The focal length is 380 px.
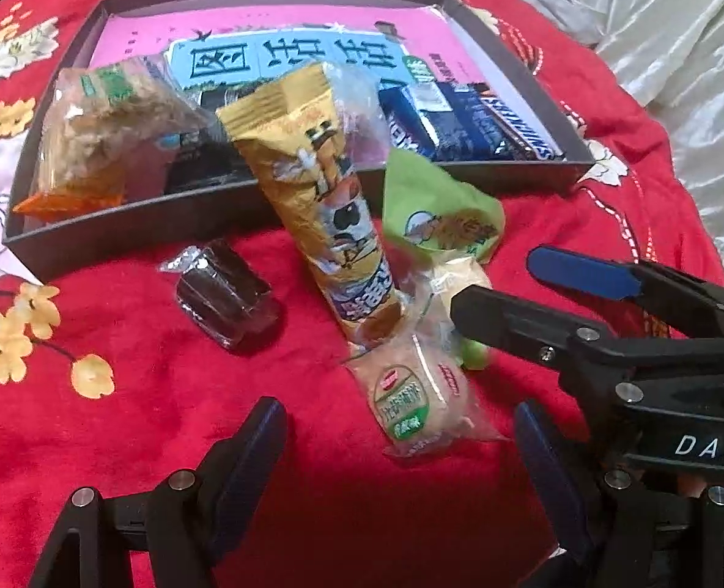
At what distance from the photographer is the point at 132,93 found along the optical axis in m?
0.106

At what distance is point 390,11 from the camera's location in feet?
0.852

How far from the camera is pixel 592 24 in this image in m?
0.974

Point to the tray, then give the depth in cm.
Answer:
(125, 240), 11.9 cm

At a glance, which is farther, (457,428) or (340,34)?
(340,34)

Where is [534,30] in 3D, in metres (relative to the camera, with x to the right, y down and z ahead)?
(0.192, -0.316, 0.333)

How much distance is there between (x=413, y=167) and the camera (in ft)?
0.430

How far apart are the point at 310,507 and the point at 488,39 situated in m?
0.331

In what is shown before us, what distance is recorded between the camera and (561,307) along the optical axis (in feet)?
0.570

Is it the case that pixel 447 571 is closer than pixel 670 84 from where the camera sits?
Yes

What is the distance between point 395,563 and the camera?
11.1cm

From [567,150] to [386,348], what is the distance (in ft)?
0.606

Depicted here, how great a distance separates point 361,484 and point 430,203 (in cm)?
10.5

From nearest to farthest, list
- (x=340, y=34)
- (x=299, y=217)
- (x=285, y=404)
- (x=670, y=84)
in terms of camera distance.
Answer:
1. (x=299, y=217)
2. (x=285, y=404)
3. (x=340, y=34)
4. (x=670, y=84)

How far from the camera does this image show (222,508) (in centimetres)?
6.9

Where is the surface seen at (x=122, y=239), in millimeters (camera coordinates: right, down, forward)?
(-89, -20, 118)

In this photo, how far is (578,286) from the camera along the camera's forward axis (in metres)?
0.166

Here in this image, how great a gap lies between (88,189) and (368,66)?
0.605ft
